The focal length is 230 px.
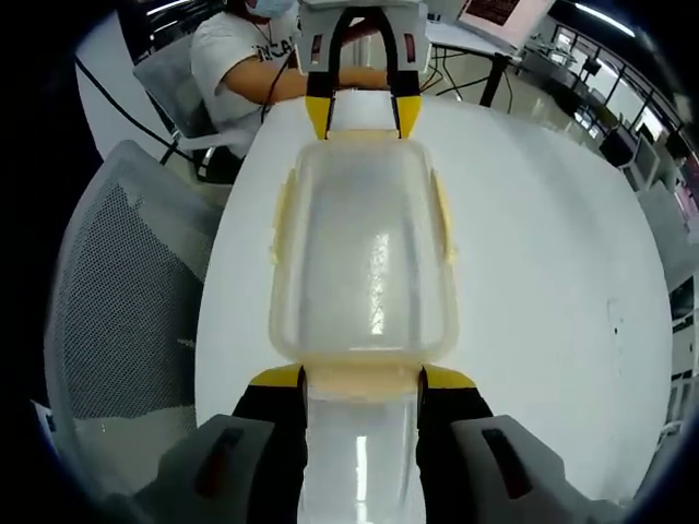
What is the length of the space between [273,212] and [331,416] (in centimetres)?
22.8

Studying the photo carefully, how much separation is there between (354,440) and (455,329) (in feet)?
0.456

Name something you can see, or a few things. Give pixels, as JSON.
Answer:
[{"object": "seated person", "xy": [246, 59]}]

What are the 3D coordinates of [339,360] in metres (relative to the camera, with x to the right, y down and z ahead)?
(-0.010, 0.050, 0.114)

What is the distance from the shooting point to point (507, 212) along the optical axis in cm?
25.6

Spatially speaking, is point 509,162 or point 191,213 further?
point 509,162

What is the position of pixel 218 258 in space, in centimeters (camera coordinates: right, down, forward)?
(-16.3, -0.9, 23.7)

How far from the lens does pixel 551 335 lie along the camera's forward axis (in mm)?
193

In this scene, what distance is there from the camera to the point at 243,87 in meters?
0.337

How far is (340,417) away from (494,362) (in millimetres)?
157

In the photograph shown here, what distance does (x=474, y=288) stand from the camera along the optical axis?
0.218 meters

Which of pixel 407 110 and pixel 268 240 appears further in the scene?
pixel 268 240

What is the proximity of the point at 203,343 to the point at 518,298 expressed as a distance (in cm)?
34.8

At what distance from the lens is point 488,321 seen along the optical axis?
0.204 metres

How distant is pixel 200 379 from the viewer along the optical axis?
0.184 metres

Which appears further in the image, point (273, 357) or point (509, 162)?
point (509, 162)

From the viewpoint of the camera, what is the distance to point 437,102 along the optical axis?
36.5 cm

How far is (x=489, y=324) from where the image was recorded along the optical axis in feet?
0.666
